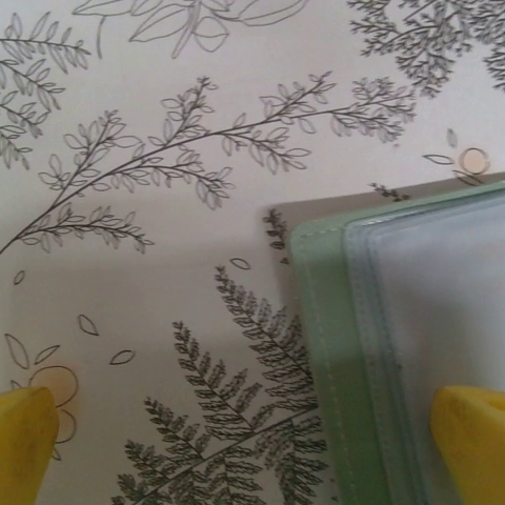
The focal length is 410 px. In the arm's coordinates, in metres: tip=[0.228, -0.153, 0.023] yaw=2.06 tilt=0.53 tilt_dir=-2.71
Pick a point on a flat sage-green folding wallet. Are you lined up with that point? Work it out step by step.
Flat sage-green folding wallet: pixel (321, 348)
Going straight down, the gripper lands at: (257, 390)
Error right in the image: about 0.016 m
Error up in the image: about 0.011 m
Image right, in the arm's axes = (cos(yaw), sin(yaw)) = (cos(2.06), sin(2.06)) = (-0.470, 0.883)
Image up, in the arm's axes = (-sin(yaw), cos(yaw)) = (-0.883, -0.470)
Move = error right * image right + error up * image up = 0.016 * (-0.470, 0.883) + 0.011 * (-0.883, -0.470) = (-0.017, 0.009) m
Target = tip + move = (0.228, -0.153) + (-0.017, 0.009) = (0.211, -0.144) m
Distance to move = sqrt((-0.017)^2 + 0.009^2) = 0.019 m
Lined up (within 0.02 m)? 0.019 < 0.02, so yes
